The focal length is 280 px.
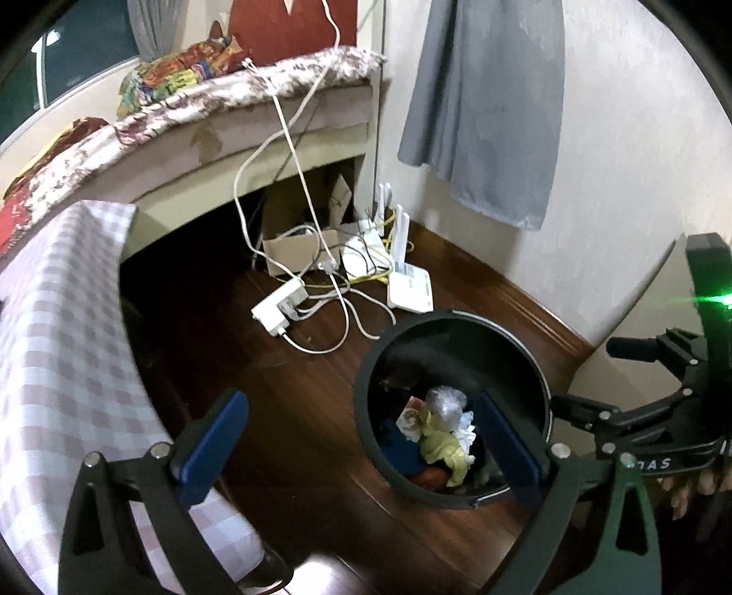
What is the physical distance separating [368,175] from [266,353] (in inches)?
22.99

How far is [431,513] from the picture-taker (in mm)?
388

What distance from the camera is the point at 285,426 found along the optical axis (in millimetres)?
490

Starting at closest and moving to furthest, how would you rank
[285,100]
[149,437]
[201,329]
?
[149,437], [285,100], [201,329]

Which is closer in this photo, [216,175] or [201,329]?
[216,175]

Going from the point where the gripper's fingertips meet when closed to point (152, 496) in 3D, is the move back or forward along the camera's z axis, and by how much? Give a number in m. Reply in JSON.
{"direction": "back", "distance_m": 0.085}

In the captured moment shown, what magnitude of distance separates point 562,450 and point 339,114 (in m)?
0.711

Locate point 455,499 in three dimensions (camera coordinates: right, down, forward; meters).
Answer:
(0.093, 0.177, 0.211)

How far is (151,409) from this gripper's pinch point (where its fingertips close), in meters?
0.177

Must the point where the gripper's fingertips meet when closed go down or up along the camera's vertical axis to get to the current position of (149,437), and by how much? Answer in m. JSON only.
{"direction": "down", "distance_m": 0.054}

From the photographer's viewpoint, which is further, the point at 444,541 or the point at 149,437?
the point at 444,541

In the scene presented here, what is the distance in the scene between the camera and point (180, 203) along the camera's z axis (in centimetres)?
43.3

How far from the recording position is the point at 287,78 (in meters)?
0.391

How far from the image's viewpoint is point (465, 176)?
0.394 meters

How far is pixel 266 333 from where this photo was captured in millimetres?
620

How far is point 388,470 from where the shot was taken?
0.770ft

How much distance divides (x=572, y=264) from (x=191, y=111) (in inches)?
31.72

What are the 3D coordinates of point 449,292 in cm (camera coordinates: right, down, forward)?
(24.2, -5.2, 70.8)

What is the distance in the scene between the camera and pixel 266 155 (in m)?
0.496

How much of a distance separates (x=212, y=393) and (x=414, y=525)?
0.470m

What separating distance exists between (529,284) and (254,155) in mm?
692

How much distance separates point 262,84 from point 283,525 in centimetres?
79.2

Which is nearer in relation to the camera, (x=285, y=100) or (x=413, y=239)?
(x=285, y=100)

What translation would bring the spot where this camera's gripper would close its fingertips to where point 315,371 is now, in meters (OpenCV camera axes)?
(-0.087, 0.088, 0.436)

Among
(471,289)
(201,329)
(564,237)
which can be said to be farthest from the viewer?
(471,289)

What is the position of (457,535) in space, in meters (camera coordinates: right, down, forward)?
(0.176, 0.394, 0.356)

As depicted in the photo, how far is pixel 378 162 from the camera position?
76.0 centimetres
